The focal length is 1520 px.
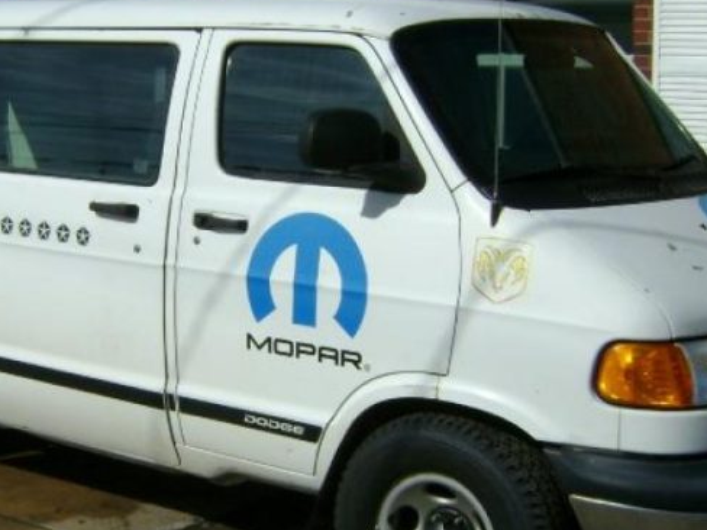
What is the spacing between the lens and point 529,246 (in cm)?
465

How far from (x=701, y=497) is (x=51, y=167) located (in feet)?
9.14

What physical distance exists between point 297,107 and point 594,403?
59.2 inches

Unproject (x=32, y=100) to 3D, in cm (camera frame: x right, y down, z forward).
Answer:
(-126, -65, 595)

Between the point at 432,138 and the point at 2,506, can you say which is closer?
the point at 432,138

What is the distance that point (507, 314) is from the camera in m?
4.65

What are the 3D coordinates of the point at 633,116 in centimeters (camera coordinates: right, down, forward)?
(102, -54, 570)

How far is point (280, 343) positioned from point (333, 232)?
1.42 feet

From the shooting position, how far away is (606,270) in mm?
4554

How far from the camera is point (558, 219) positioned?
15.6 feet

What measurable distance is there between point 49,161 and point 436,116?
1691 mm

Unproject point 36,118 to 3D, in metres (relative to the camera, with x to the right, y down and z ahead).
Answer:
(-1.24, -0.58, 5.93)

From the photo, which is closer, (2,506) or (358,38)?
(358,38)

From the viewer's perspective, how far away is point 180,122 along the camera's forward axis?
5.45 metres

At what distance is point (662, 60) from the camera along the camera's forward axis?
8.82 m

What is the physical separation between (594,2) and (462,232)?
518cm

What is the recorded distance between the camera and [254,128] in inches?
210

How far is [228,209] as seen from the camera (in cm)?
527

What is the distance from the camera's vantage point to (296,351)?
201 inches

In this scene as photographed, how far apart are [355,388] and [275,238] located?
59cm

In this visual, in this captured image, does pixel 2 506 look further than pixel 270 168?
Yes
